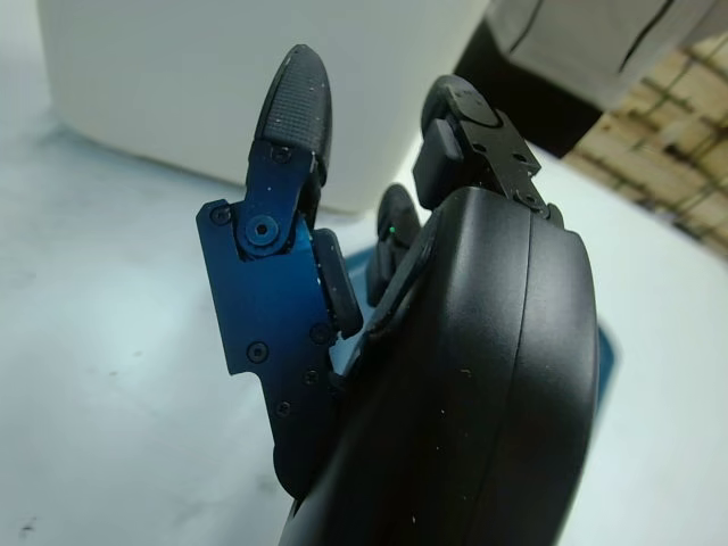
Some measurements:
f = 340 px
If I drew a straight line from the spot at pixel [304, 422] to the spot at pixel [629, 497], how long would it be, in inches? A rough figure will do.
10
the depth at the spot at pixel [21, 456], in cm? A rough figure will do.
14
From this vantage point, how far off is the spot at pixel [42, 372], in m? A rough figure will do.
0.16
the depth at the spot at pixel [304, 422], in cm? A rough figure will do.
7
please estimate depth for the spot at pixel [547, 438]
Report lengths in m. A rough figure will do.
0.05
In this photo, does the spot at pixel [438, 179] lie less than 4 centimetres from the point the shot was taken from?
Nope.
